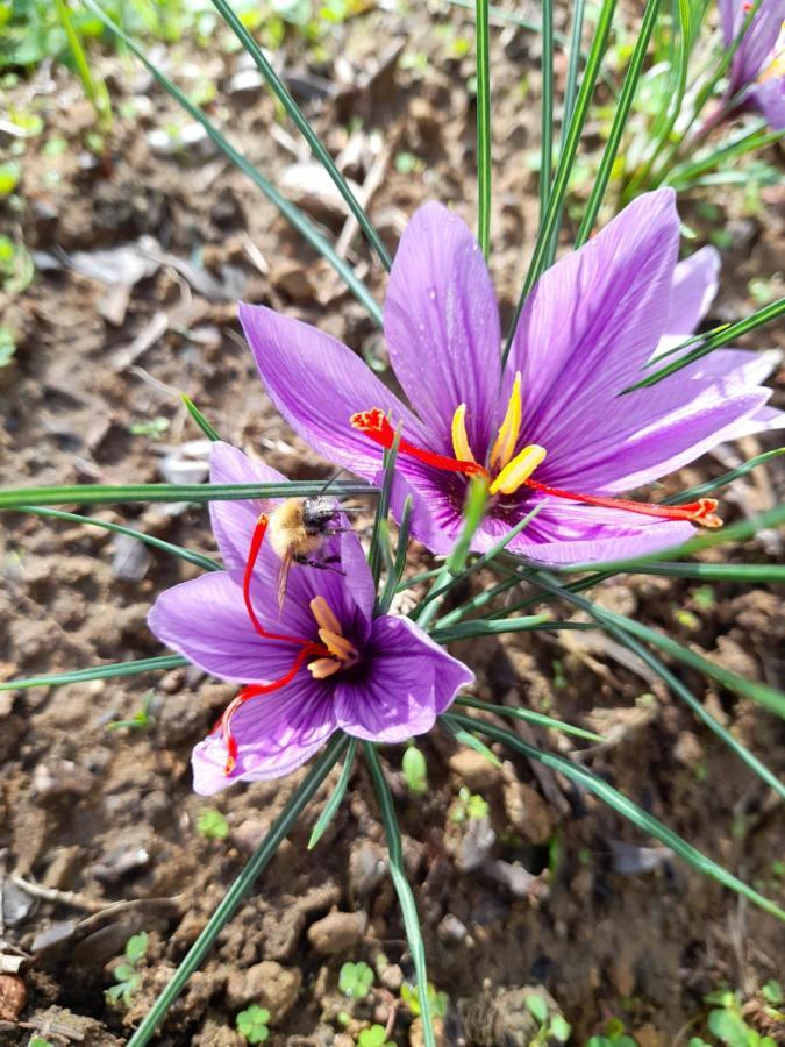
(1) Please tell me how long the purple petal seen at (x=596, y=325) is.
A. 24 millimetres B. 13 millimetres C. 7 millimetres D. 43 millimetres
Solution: D
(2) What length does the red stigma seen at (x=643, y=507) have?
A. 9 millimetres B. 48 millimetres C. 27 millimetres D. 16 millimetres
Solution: C
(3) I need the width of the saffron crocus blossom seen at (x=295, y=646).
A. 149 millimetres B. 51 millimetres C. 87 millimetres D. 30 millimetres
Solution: B
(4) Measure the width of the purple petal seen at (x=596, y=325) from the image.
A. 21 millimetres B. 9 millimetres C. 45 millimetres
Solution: A
